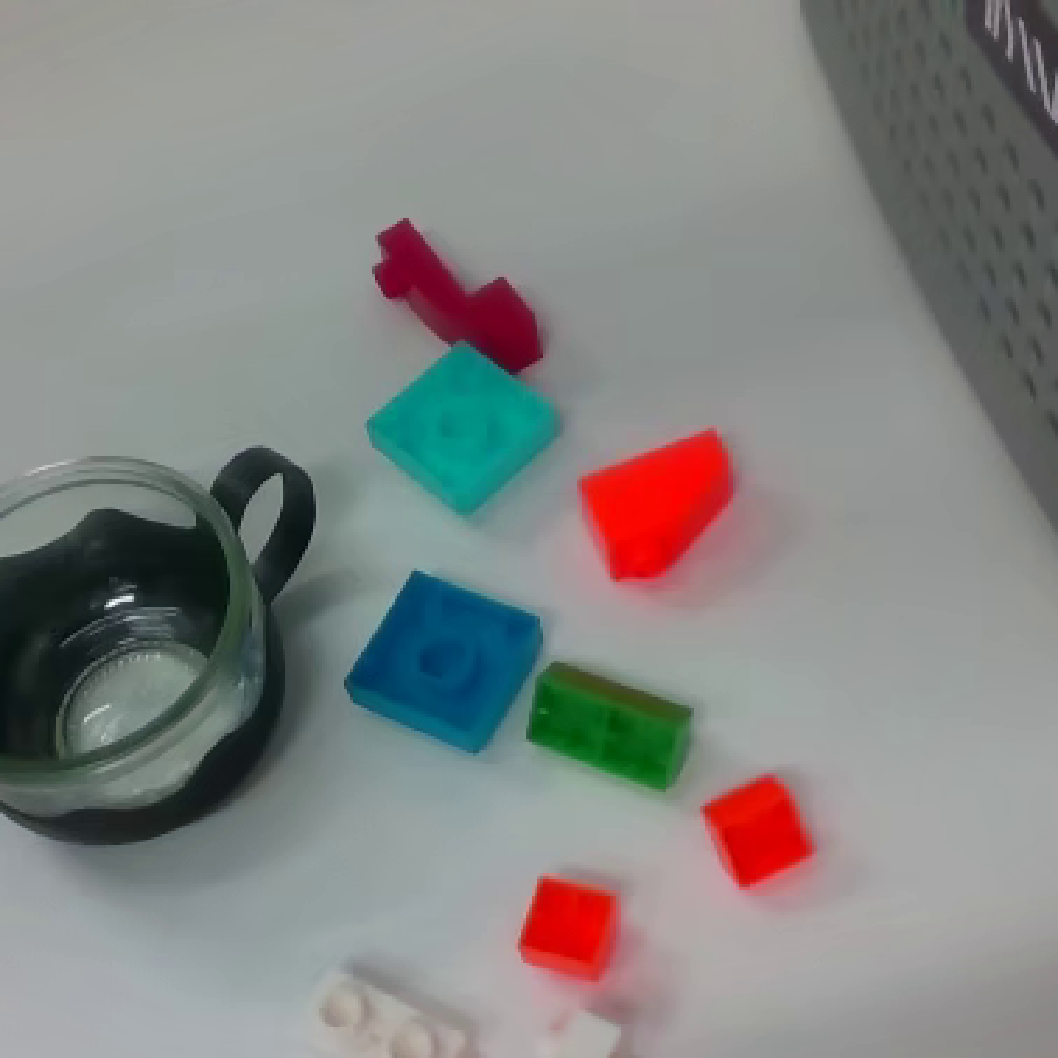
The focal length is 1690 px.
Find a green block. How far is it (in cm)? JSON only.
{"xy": [622, 729], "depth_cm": 34.5}
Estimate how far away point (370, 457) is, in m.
0.403
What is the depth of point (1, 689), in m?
0.366
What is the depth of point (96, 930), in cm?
35.7
